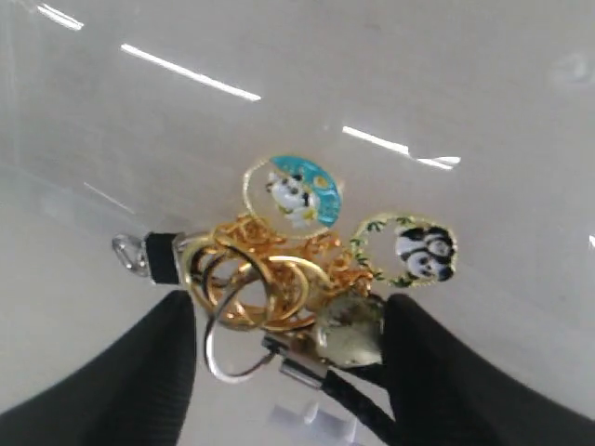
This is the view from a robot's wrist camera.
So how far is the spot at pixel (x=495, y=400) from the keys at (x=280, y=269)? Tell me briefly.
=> Roughly 6.3 cm in a straight line.
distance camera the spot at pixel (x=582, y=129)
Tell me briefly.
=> Looks like 12.3 cm.
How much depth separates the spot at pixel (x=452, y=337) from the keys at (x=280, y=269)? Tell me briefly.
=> 2.8 cm behind.
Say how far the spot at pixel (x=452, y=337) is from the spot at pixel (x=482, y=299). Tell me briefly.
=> Approximately 5.6 cm.
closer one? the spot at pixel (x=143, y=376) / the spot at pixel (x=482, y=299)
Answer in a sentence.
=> The spot at pixel (x=143, y=376) is nearer.
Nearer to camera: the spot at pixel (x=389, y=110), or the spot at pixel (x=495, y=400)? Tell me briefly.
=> The spot at pixel (x=495, y=400).
